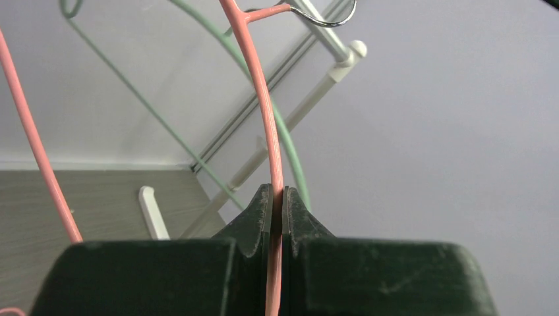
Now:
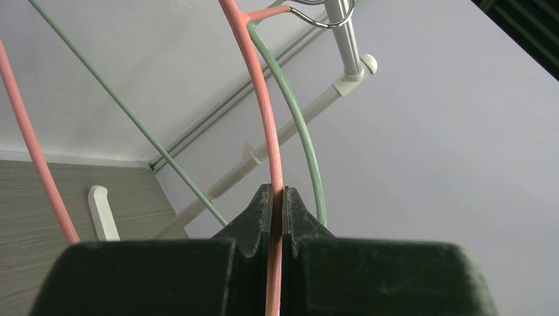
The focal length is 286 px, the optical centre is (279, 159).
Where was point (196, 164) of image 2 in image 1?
[229, 162]
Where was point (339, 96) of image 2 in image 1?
[334, 82]
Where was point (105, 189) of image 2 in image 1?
[152, 189]
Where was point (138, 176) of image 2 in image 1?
[180, 177]
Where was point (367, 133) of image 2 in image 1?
[386, 116]
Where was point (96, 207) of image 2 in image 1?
[145, 204]
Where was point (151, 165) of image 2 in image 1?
[191, 167]
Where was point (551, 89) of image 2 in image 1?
out of view
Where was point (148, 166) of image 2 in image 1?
[189, 168]
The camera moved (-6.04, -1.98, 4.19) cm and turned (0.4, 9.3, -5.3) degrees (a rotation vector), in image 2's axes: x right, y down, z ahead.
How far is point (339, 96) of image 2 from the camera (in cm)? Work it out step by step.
In image 1: (334, 82)
Lens distortion: small
Corrected for the turn = (334, 82) rotated by (-0.4, -9.3, 5.3) degrees = (294, 89)
Parallax in x = 294 − 339 = -45 px
Pixels from centre = 294 − 279 = 15 px
Depth = (focal length × move right − pixels from centre × move ahead) / parallax = (286 × (-6.04) − 15 × 4.19) / (-45) = (-1727.44 − 62.85) / (-45) = -1790.29 / (-45) = 39.8 cm
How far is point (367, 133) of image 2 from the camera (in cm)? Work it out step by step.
In image 1: (386, 116)
Lens distortion: small
Corrected for the turn = (386, 116) rotated by (-0.4, -9.3, 5.3) degrees = (339, 127)
Parallax in x = 339 − 367 = -28 px
Pixels from centre = 339 − 279 = 60 px
Depth = (focal length × move right − pixels from centre × move ahead) / parallax = (286 × (-6.04) − 60 × 4.19) / (-28) = (-1727.44 − 251.4) / (-28) = -1978.84 / (-28) = 70.7 cm
